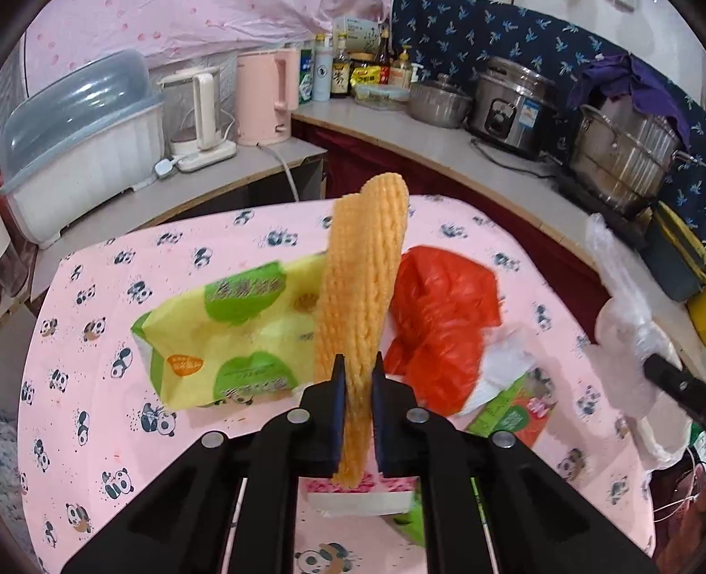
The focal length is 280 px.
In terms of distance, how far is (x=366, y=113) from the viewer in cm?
68.4

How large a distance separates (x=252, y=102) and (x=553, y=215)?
679 millimetres

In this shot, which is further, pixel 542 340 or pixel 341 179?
pixel 341 179

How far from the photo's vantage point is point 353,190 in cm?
72.4

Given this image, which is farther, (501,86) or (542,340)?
(501,86)

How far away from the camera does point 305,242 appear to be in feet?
1.037

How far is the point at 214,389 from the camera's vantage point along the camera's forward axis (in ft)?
0.514

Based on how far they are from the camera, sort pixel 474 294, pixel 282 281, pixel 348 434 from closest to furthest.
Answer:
pixel 348 434 → pixel 282 281 → pixel 474 294

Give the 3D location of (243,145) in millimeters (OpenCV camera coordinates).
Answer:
(-272, -349, 595)

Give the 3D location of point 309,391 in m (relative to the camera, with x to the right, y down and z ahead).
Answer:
(-0.016, 0.037, 0.094)

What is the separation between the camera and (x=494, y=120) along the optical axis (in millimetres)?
574

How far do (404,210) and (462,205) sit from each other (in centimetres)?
35.0

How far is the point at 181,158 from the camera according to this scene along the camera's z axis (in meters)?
0.476

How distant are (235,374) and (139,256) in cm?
24.4

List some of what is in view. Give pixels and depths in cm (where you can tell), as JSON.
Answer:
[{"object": "rice cooker", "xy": [509, 109], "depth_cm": 53.2}, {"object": "green packet", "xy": [513, 412], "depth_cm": 17.9}, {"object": "orange foam net sleeve", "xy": [362, 283]}, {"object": "pink box", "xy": [358, 494]}, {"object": "yellow-green wrapper", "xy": [229, 330], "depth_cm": 15.8}, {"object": "covered dish rack", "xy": [78, 142]}]

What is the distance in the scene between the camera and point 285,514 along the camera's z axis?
0.043m

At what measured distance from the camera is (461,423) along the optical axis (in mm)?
186

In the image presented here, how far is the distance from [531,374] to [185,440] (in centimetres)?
30.7
